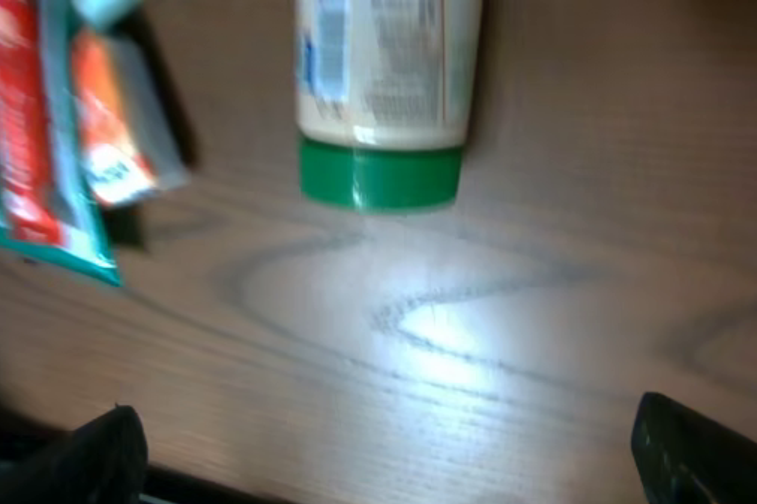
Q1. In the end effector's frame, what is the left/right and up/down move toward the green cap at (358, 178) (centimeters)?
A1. left: 0.8 cm, up: 2.7 cm

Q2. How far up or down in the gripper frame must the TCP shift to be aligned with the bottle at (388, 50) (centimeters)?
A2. up: 7.0 cm

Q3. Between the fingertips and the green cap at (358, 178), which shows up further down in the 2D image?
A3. the fingertips

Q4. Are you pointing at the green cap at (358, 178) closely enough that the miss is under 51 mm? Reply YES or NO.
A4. YES

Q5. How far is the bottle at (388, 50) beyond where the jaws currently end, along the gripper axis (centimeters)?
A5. 10.1 cm

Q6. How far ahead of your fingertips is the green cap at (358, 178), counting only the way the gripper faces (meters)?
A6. 0.103 m

